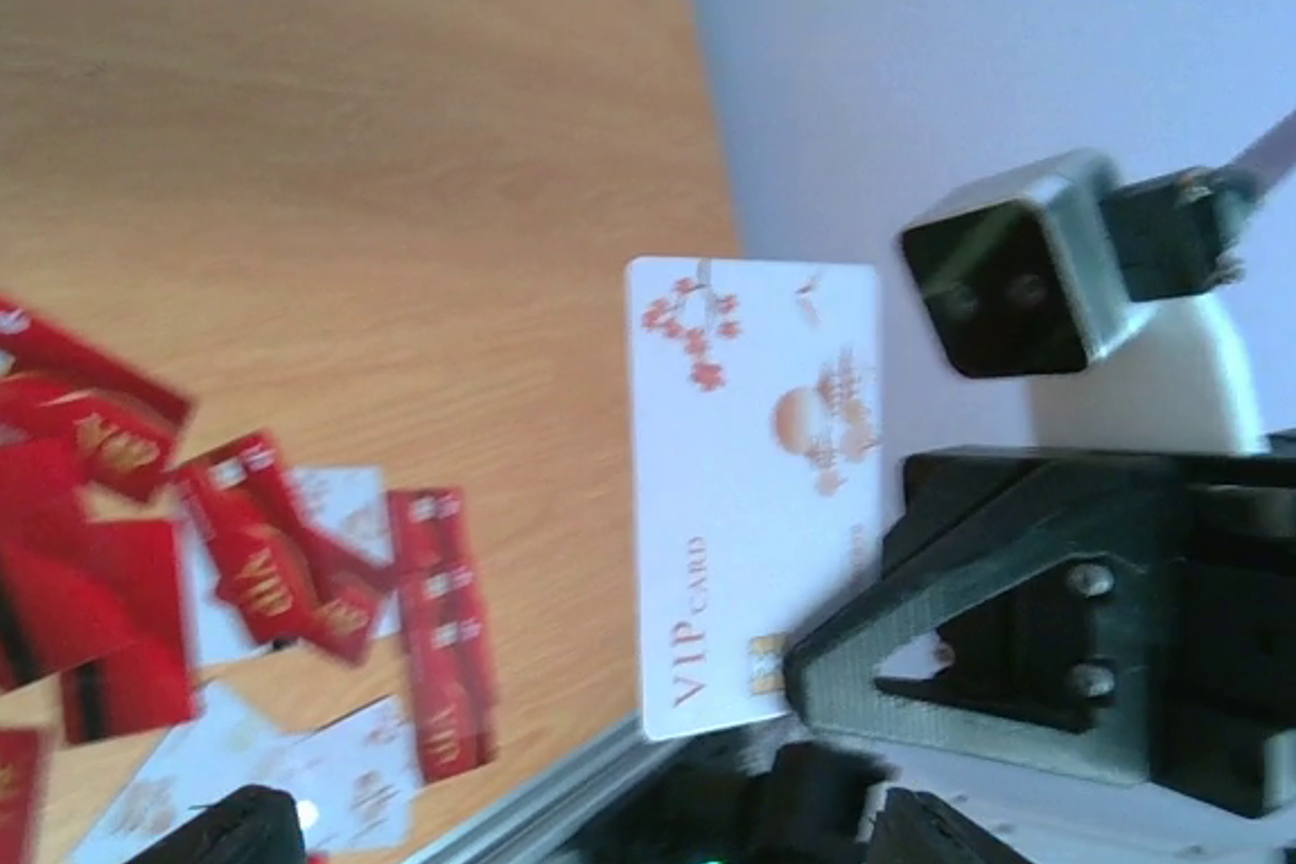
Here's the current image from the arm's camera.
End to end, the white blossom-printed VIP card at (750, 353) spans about 85 mm.
